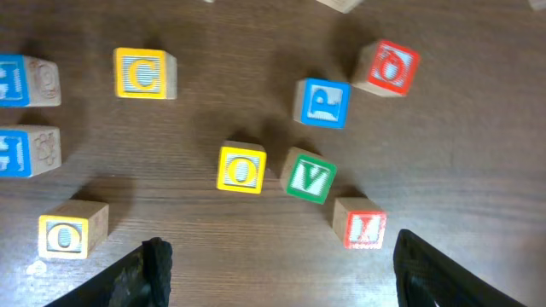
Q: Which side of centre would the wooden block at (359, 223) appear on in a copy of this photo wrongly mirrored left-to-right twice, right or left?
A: right
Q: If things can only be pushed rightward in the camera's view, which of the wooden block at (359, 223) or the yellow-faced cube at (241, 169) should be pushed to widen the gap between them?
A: the wooden block
